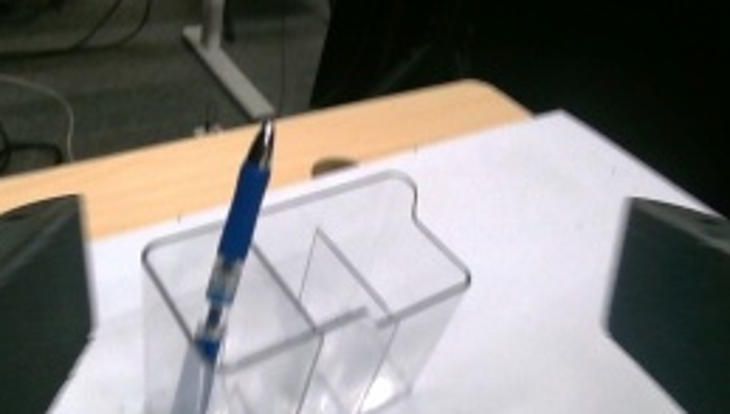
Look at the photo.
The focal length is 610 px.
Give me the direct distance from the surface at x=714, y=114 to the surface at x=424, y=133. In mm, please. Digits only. 599
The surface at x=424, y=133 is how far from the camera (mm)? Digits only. 563
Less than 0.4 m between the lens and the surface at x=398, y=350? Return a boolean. true
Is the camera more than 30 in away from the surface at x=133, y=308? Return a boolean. false
